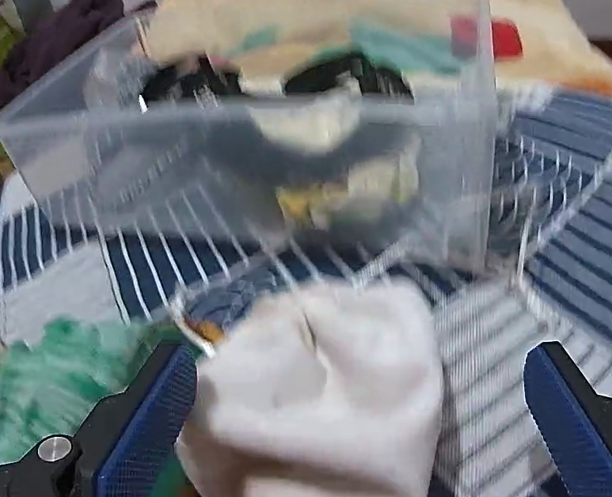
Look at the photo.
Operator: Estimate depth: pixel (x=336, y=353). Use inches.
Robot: 5.1 in
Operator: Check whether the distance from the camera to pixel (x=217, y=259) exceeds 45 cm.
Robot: no
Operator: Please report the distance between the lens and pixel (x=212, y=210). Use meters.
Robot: 0.216 m
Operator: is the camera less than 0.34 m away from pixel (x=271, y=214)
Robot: yes
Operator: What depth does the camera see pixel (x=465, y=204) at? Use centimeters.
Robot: 16.8 cm
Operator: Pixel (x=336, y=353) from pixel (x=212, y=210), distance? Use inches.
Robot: 4.3 in
